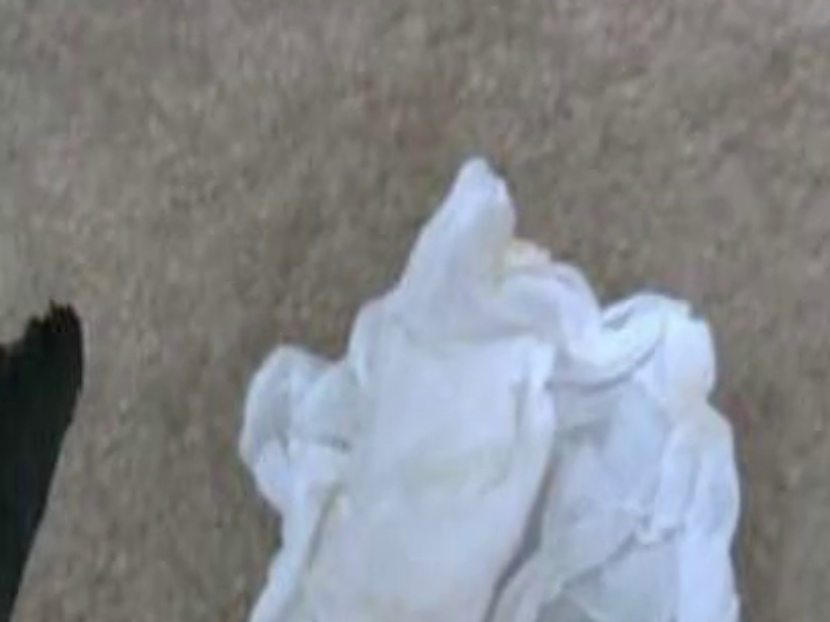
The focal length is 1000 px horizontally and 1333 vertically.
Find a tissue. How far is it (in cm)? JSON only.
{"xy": [492, 533], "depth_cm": 16.7}
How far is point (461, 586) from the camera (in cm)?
16.5
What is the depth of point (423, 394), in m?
0.17
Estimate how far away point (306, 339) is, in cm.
20.4
